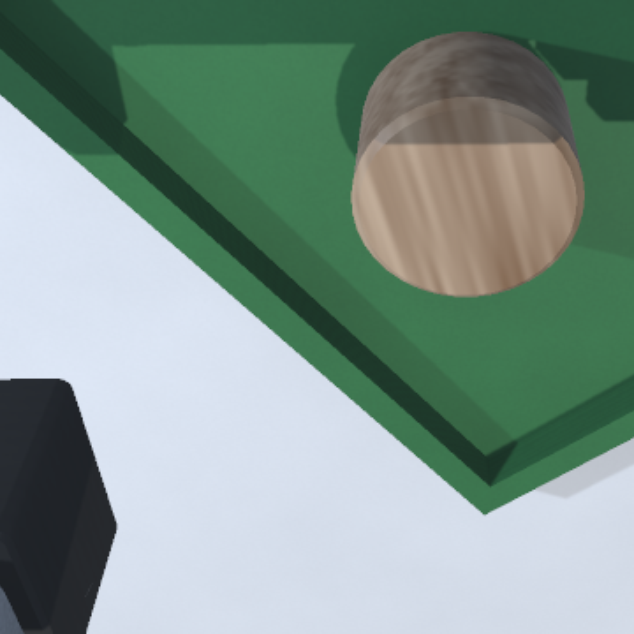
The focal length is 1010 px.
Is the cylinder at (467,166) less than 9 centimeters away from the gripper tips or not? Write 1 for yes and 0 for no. 1
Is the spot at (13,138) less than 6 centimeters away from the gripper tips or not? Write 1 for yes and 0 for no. 0
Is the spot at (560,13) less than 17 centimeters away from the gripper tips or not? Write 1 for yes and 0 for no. 1
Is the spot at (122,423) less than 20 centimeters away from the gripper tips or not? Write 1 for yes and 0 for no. 1
